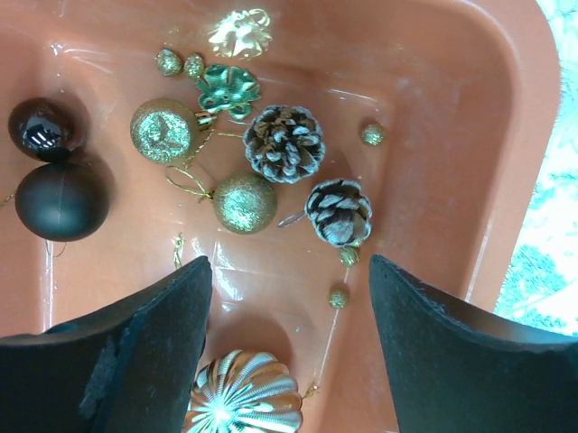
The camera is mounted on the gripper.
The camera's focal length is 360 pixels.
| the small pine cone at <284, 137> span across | 44 mm |
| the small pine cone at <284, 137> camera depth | 189 mm |
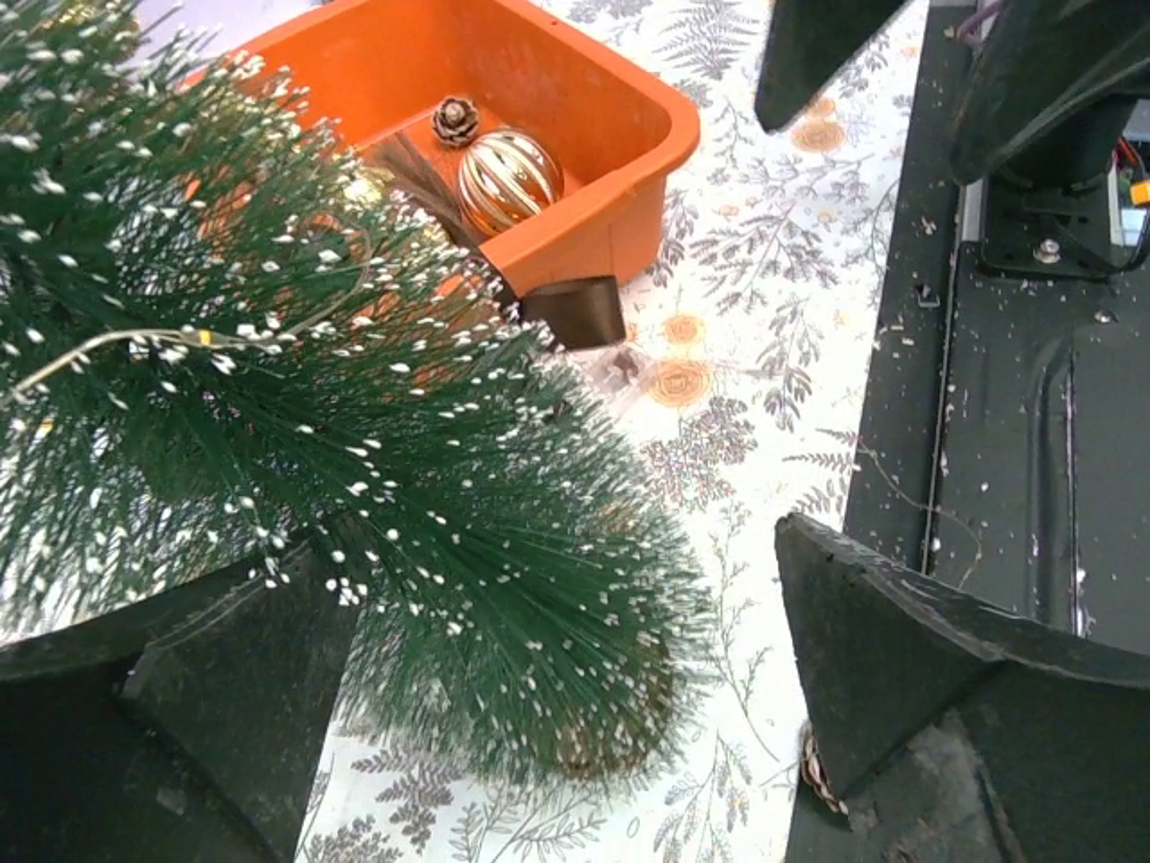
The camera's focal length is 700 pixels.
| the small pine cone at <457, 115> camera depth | 588 mm |
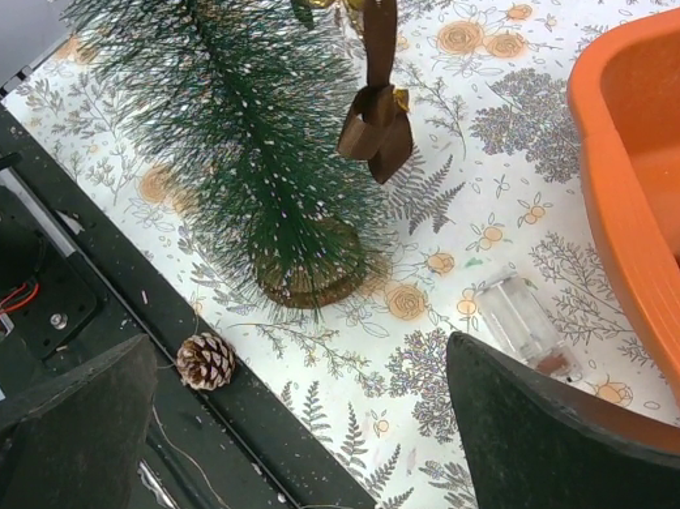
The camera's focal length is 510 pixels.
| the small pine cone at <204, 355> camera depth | 374 mm |
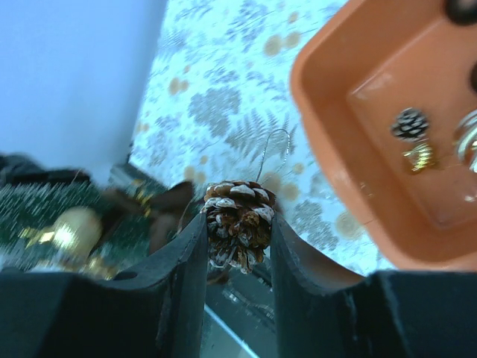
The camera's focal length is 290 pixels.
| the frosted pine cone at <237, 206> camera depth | 132 mm |
